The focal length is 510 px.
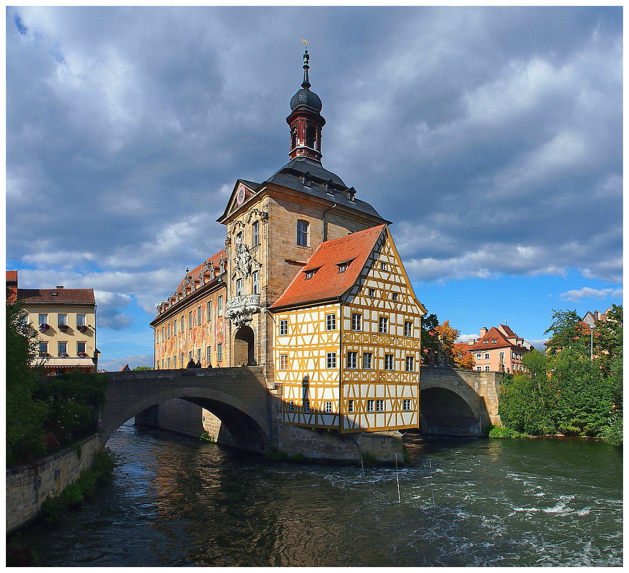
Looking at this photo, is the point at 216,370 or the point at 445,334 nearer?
the point at 216,370

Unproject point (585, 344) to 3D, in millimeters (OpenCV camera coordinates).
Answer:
(24776, 5311, 46750)

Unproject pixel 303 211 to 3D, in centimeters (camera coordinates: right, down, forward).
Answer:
(-68, -466, 3172)

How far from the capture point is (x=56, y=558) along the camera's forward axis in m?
12.7

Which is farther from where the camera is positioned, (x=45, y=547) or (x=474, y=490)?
(x=474, y=490)

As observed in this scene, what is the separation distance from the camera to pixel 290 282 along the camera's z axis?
3058 cm

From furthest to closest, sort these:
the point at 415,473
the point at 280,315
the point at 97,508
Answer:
1. the point at 280,315
2. the point at 415,473
3. the point at 97,508

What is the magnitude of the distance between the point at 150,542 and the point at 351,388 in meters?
12.5

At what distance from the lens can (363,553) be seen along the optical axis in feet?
44.8

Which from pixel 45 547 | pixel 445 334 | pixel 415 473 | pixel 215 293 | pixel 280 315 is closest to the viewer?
pixel 45 547

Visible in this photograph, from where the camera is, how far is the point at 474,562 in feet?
42.9

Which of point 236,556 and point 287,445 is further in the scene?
point 287,445

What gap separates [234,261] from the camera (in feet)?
110

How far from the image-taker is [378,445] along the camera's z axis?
995 inches

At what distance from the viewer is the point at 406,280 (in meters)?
29.0

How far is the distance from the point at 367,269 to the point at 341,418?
25.1 feet

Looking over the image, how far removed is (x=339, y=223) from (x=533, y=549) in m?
23.0

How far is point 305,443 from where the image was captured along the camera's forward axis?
2631 centimetres

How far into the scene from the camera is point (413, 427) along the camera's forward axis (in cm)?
2750

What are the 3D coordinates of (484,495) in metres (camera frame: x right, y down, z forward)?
(6.56, 8.06, 19.70)

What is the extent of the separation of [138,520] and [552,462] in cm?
2105

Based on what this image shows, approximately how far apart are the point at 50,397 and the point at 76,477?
9.76 ft

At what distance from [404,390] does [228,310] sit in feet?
38.9
